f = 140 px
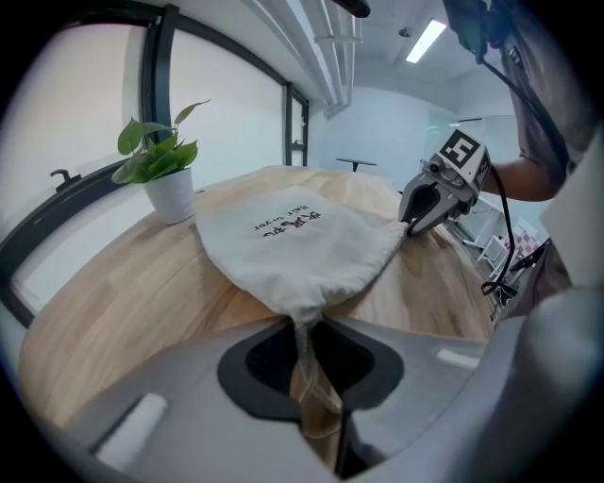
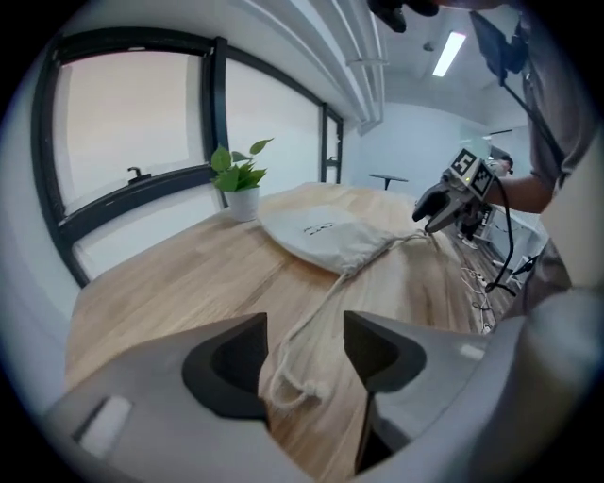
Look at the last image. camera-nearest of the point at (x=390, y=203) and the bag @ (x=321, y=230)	bag @ (x=321, y=230)
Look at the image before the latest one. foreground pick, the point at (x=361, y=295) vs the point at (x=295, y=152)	point at (x=361, y=295)
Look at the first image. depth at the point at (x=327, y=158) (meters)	3.02
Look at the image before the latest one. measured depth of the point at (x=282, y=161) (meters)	1.81
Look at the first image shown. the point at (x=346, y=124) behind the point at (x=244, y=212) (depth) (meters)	2.31
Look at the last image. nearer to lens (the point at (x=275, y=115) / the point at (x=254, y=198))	point at (x=254, y=198)
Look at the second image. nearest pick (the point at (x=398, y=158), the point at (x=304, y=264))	point at (x=304, y=264)
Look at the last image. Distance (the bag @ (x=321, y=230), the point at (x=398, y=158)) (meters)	3.57
